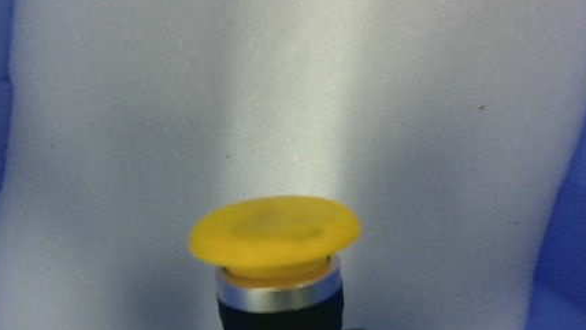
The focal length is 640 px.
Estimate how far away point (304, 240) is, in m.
0.14
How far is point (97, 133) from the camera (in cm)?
19.0
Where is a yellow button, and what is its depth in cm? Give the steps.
Position in the image: (267, 238)
Opposite edges: (190, 239), (353, 239)
Size in the image = 353 - 190 = 163 px
Real size: about 3.9 cm
Depth = focal length * real size / size in the image = 640 * 3.9 / 163 = 15.3 cm
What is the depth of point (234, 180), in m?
0.20
